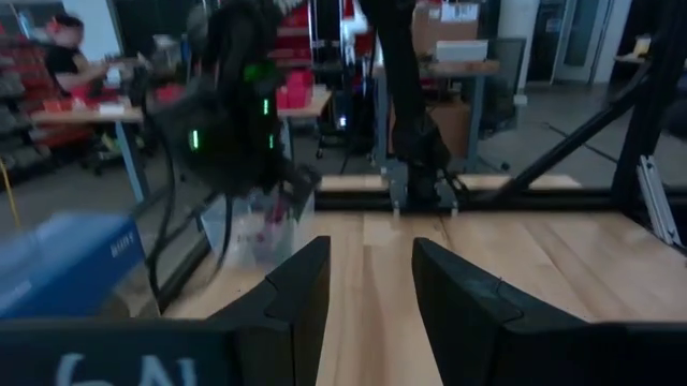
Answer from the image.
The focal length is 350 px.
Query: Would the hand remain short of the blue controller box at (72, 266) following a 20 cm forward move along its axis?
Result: nope
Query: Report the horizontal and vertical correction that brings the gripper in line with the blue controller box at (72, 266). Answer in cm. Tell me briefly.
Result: Roughly 18.5 cm to the left and 6.2 cm down.
